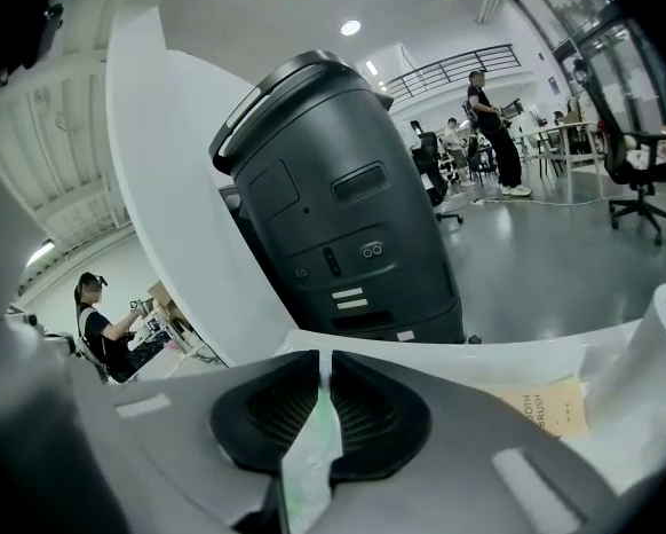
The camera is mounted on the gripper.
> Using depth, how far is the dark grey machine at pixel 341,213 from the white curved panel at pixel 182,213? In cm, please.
approx. 41.4 cm
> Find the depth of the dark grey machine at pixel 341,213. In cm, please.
approx. 41.0 cm
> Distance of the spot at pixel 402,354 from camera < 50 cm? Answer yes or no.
yes
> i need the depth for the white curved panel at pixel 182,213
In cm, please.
approx. 35.3 cm
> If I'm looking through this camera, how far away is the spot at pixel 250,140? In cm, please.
approx. 39.6 cm
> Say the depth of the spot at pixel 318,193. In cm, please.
approx. 40.4 cm
